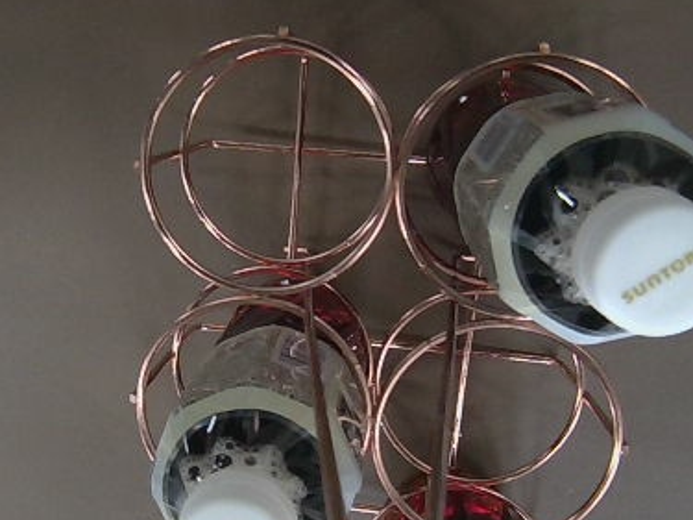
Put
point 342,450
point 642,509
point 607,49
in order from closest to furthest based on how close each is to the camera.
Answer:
point 342,450 < point 607,49 < point 642,509

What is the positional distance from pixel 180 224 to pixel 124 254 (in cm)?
3.4

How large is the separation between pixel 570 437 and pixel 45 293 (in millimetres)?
277

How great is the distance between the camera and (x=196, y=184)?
1.393 feet

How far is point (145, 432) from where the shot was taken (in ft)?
1.449

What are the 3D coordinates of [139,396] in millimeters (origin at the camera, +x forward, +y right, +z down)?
(439, -108, 71)

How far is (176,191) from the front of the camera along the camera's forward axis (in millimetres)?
426

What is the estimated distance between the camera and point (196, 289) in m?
0.433

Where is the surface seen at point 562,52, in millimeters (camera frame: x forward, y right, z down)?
(391, 93, -89)

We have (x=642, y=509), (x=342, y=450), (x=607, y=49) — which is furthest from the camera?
(x=642, y=509)

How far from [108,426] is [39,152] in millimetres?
148

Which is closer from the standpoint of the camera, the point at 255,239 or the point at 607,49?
the point at 607,49

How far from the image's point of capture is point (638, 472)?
0.417m

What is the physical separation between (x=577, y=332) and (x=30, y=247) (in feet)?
0.988

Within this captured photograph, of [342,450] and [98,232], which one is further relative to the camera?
[98,232]

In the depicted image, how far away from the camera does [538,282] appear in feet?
0.826

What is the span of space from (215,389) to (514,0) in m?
0.226

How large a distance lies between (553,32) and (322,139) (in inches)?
4.37

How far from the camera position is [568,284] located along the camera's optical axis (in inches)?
9.55

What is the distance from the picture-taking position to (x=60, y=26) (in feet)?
1.383

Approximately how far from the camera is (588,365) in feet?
1.349

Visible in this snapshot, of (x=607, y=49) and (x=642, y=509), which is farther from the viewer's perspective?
(x=642, y=509)

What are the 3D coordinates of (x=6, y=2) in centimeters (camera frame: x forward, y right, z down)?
(42.3, -16.7, -12.6)
